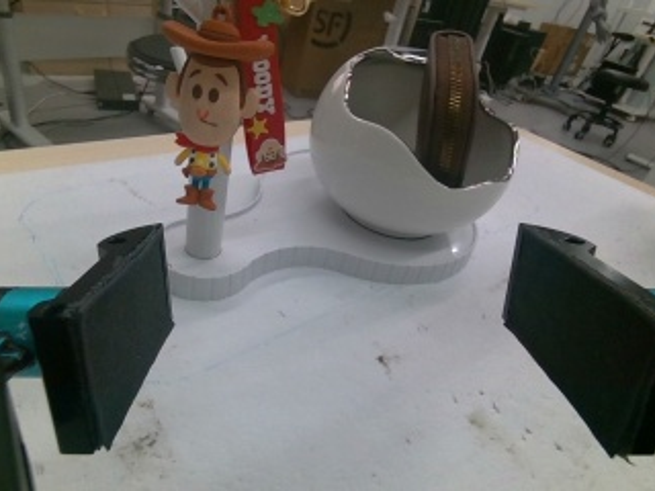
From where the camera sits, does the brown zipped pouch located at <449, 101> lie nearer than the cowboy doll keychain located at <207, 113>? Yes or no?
No.
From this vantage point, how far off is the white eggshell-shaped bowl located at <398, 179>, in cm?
25.3 cm.
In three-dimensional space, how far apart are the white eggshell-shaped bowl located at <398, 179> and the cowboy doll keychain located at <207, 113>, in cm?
12.3 cm.
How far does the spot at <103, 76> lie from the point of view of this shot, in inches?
81.2 in.
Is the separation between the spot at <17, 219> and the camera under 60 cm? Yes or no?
Yes.
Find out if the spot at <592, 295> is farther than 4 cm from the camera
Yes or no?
Yes.
